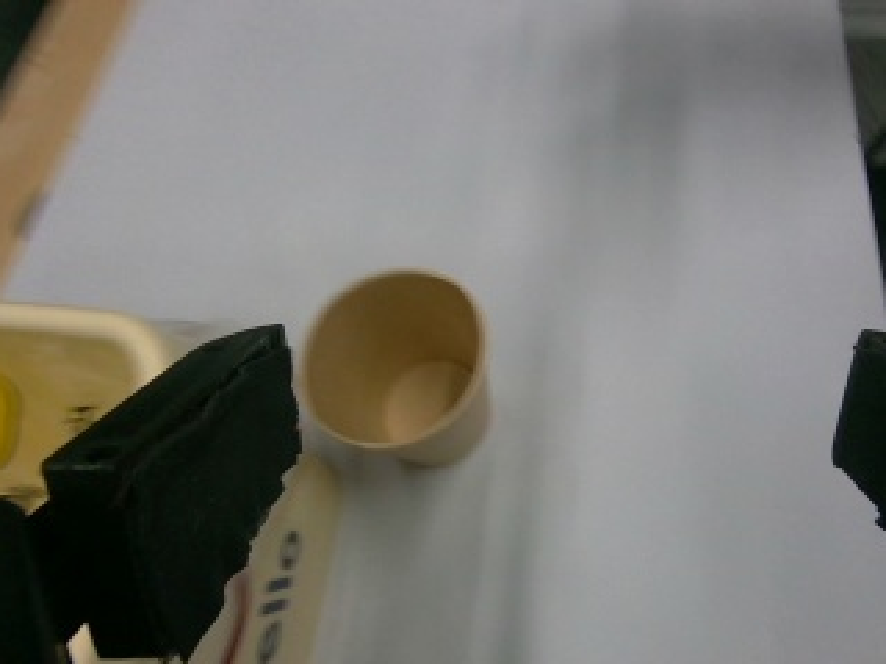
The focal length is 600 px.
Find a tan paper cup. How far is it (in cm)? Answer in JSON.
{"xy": [397, 385], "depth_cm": 30.8}
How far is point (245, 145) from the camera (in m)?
0.389
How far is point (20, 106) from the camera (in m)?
0.455
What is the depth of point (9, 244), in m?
0.403
